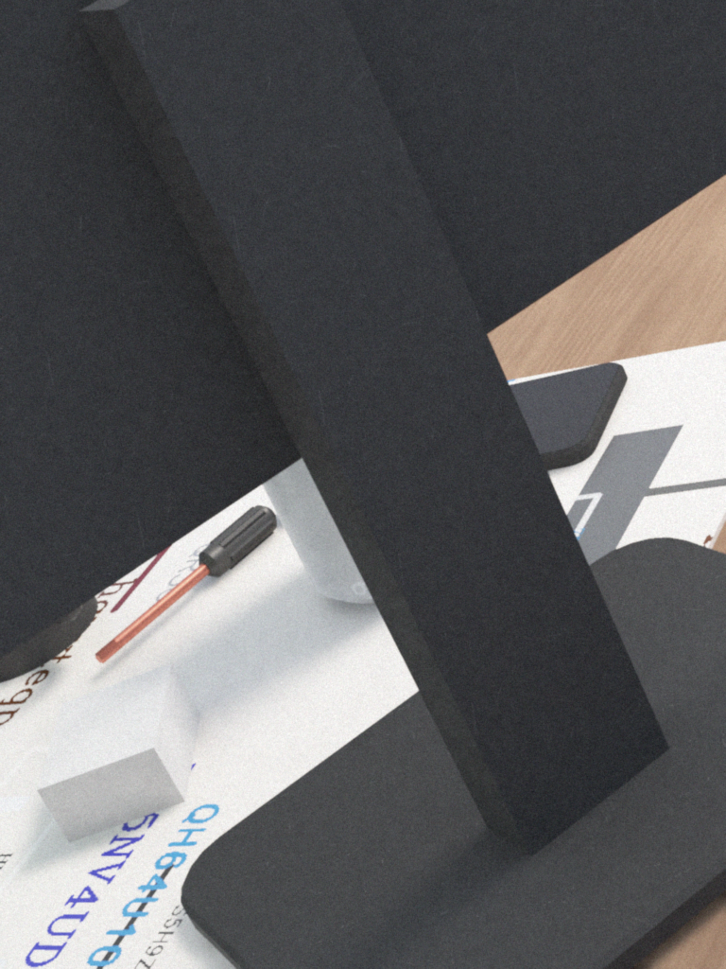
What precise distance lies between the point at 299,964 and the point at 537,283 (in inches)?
8.34

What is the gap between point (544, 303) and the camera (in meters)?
0.964

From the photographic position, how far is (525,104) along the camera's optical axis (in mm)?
546

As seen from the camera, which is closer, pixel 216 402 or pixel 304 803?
pixel 216 402

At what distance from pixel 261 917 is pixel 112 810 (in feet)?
0.385

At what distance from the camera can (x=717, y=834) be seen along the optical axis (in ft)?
1.768

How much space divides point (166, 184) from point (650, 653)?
23.8 cm

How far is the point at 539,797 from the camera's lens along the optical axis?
562 millimetres

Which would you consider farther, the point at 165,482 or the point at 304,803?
the point at 304,803

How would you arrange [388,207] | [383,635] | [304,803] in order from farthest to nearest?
[383,635] → [304,803] → [388,207]

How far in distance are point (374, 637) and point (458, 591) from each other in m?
0.207

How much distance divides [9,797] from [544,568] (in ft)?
0.971

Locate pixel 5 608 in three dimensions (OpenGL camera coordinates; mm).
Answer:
(-93, -32, -501)

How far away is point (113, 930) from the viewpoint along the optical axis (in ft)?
2.107

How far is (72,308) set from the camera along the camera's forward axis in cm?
49.4

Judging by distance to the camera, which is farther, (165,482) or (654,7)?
(654,7)

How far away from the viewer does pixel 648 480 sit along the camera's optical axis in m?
0.755

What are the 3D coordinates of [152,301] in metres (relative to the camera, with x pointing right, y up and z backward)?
(-0.055, 0.048, -0.504)

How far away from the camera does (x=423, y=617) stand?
531 millimetres

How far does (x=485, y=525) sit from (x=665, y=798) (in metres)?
0.101

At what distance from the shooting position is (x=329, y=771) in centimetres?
65.1

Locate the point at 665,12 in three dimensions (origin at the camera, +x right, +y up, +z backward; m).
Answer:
(0.089, 0.138, -0.562)

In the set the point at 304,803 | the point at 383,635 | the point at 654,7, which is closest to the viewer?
the point at 654,7
